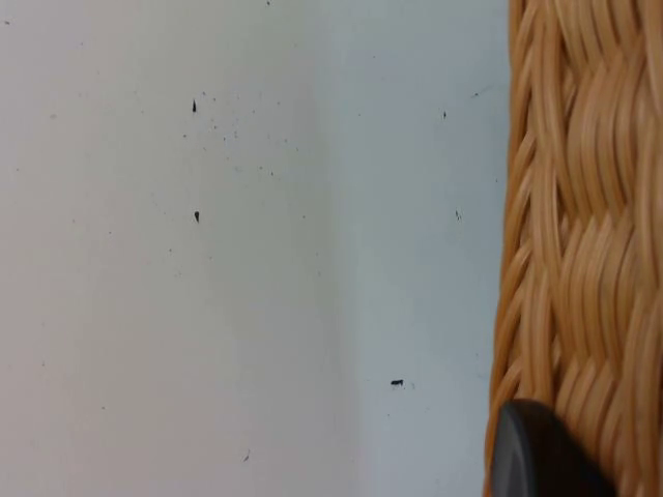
depth at the point at <164, 38>: 324 mm
depth at the point at <260, 166>: 341 mm
depth at the point at <26, 119>: 286 mm
depth at the point at <303, 35>: 368 mm
depth at the point at <392, 393>: 364 mm
depth at the point at <31, 54>: 291 mm
range the point at <164, 38> to the point at <303, 35>: 83 mm
lens-to-point at <457, 304> distance: 398 mm
